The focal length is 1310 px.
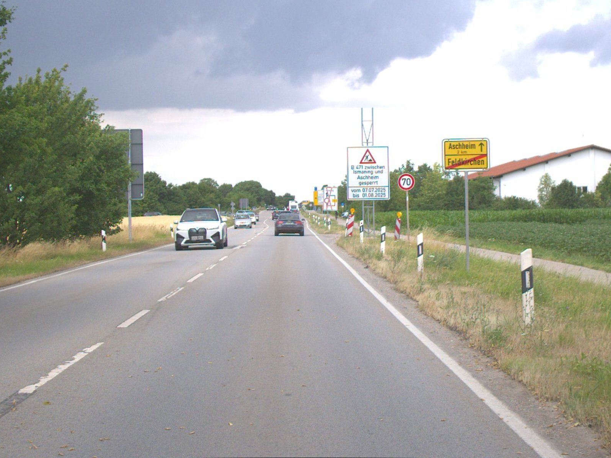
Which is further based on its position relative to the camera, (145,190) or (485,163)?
(145,190)

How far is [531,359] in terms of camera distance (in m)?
12.6

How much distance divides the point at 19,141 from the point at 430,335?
21198 mm

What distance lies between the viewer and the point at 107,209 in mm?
55159

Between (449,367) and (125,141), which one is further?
(125,141)

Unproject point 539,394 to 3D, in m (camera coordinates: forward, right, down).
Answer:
(10.55, 1.88, 1.33)

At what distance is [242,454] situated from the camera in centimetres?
814

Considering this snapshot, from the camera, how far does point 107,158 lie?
52.7 m

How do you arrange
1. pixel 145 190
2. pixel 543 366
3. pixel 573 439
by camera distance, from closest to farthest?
1. pixel 573 439
2. pixel 543 366
3. pixel 145 190

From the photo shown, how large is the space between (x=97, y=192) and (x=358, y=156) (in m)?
13.8

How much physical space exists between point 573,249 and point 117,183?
18635 mm

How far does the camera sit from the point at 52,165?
43.4 meters

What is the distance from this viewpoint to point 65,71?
44.4 metres

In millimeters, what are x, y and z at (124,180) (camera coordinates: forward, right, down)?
(53423, -7401, -1979)

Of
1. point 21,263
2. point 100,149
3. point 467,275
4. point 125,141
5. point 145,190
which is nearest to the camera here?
point 467,275

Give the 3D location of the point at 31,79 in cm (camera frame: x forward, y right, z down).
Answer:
(4470, -938, -508)

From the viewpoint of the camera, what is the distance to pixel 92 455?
8192mm

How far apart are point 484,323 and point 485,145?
11538 millimetres

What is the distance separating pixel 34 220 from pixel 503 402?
34835mm

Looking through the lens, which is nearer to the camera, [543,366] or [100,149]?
[543,366]

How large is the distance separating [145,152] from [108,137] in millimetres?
12154

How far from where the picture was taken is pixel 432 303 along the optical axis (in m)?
20.6

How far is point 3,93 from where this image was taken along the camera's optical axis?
35.6 m
